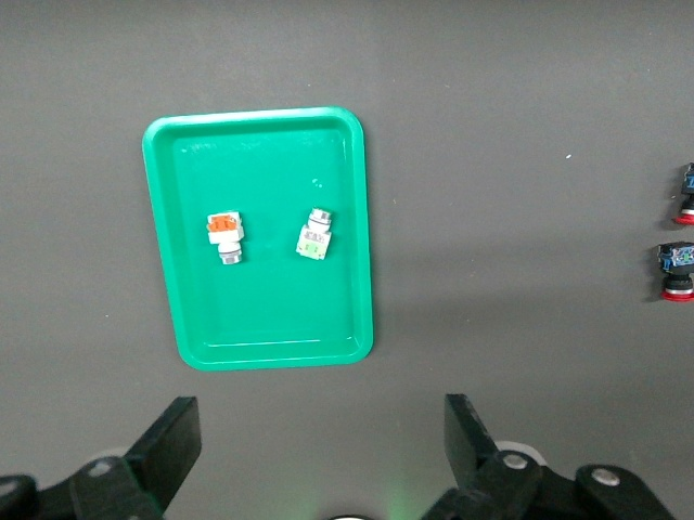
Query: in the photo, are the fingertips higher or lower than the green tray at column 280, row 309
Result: The fingertips are lower in the photo.
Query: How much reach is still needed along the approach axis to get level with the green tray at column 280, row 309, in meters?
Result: 0.414 meters more.
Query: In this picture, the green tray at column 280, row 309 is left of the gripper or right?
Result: That's left.
